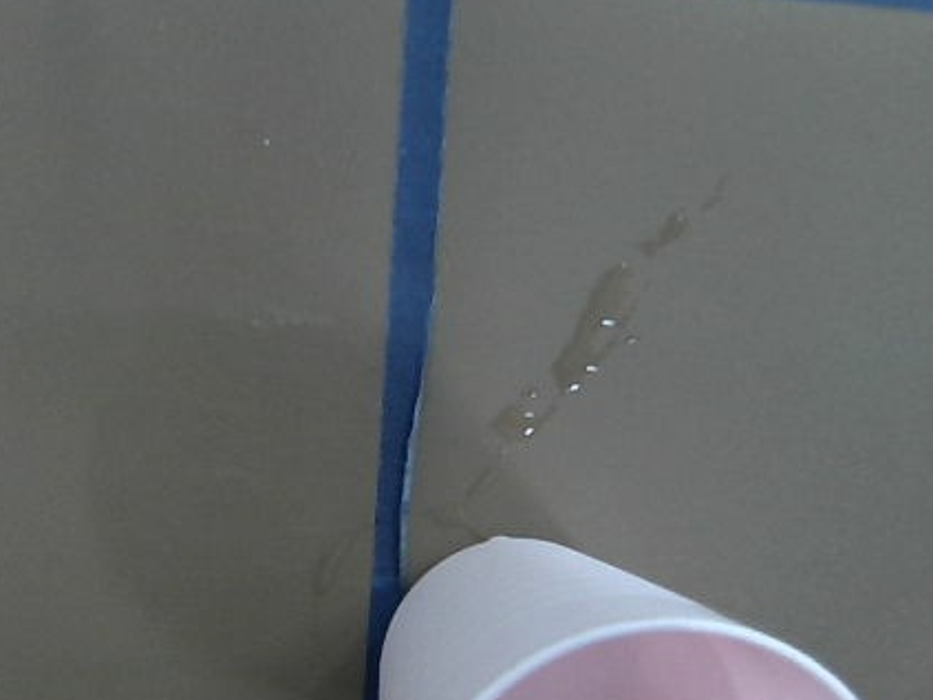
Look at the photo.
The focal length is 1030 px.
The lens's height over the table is 0.216 m.
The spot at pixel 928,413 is 0.000 m above the table.
